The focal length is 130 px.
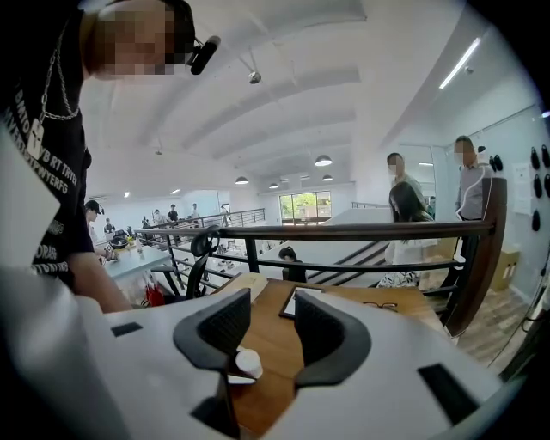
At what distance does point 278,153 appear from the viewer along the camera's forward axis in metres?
5.010

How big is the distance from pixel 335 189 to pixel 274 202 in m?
3.066

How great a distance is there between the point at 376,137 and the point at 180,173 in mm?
6228

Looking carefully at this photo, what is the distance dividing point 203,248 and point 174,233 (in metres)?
0.923

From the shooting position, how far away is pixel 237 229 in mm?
840

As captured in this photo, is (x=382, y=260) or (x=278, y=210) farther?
(x=278, y=210)

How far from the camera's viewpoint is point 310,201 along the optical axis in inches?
240.47

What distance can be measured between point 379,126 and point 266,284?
308.6 cm

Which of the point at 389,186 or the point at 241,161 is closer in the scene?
the point at 389,186

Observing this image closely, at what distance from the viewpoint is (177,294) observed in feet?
3.253

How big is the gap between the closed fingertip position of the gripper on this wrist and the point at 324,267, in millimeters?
654

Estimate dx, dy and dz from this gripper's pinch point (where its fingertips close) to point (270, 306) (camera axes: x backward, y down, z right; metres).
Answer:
(-0.399, 0.295, -0.012)

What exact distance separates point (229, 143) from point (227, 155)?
784 millimetres

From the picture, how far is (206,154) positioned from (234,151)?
44.96 inches

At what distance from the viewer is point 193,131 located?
9.926 feet

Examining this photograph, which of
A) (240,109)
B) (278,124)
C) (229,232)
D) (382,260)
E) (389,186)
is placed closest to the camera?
(229,232)

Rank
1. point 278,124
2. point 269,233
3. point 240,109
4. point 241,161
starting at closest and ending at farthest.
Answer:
point 269,233 → point 240,109 → point 278,124 → point 241,161

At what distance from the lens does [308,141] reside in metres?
4.242

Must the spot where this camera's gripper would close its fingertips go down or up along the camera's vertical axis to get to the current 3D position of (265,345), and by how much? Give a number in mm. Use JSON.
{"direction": "down", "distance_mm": 324}

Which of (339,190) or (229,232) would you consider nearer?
(229,232)

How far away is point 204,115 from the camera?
8.283ft

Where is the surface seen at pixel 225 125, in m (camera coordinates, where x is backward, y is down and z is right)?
(-3.146, -2.928, -1.448)

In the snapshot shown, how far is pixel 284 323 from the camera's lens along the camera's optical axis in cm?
40.6

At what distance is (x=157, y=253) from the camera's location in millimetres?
1267

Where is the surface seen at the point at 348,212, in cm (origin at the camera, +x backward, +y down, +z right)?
(-187.0, -19.6, 115.2)

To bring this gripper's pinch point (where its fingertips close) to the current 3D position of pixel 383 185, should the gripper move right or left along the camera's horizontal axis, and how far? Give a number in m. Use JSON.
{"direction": "right", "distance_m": 2.577}

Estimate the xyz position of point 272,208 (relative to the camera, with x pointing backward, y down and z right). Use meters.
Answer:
(-6.375, -0.831, -0.097)
